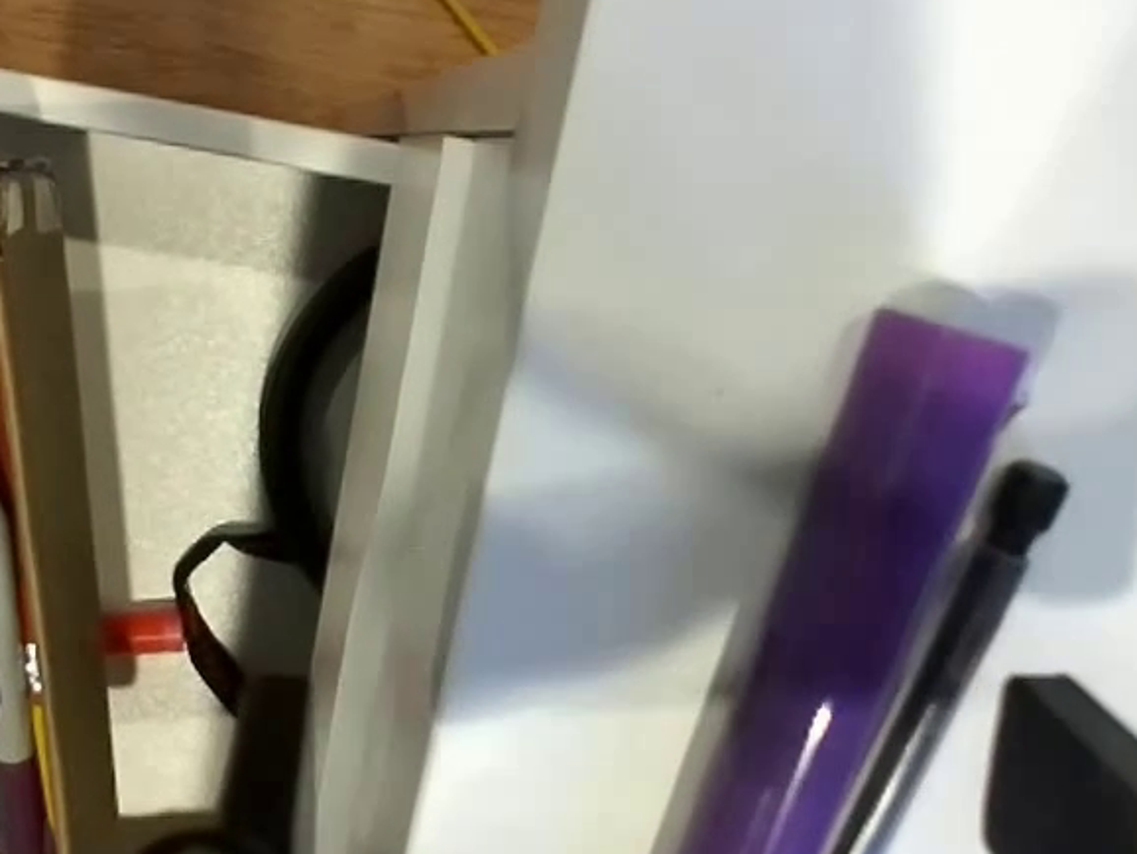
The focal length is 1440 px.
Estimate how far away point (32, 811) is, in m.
0.458
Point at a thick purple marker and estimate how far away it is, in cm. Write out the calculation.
Pixel: (933, 382)
Edge pixels: (750, 679), (878, 725)
Size in pixels = sqrt((878 - 750)^2 + (725 - 679)^2) = 136 px
Physical size: about 1.7 cm
Distance = focal length * physical size / size in pixels = 1440 * 1.7 / 136 = 18.0 cm
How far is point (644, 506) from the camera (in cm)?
19.2
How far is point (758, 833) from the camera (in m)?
0.192
